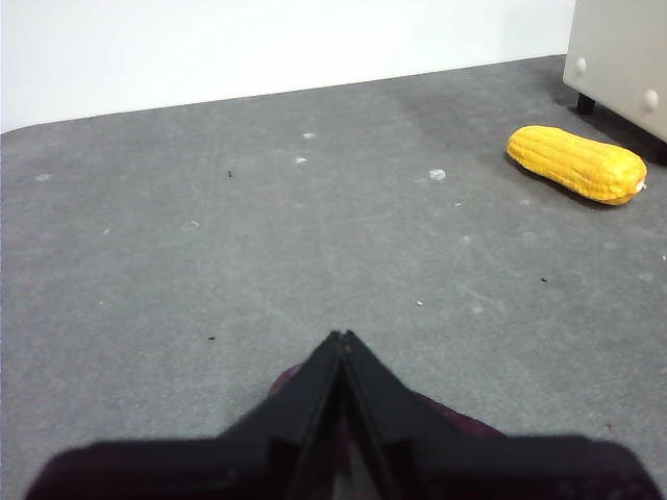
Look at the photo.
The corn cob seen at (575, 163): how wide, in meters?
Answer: 0.045 meters
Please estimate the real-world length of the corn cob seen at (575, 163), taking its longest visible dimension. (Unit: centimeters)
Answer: 12.7 centimeters
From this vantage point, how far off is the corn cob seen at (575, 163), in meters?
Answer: 0.381 meters
